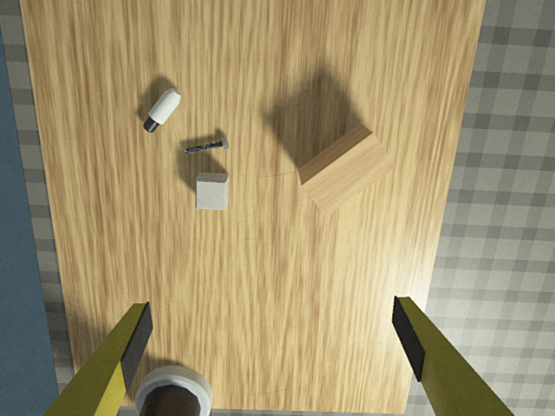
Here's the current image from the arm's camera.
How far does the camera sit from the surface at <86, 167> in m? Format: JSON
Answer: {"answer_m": 0.415}
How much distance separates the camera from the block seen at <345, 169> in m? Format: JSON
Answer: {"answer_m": 0.361}
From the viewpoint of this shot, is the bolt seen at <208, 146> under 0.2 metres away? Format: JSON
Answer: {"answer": false}
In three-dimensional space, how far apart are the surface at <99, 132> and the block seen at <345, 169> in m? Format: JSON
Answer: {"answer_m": 0.238}
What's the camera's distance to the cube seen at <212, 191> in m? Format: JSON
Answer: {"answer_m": 0.395}
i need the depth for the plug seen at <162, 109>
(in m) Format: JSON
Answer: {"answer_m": 0.381}
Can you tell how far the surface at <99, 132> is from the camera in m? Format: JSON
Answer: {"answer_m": 0.403}
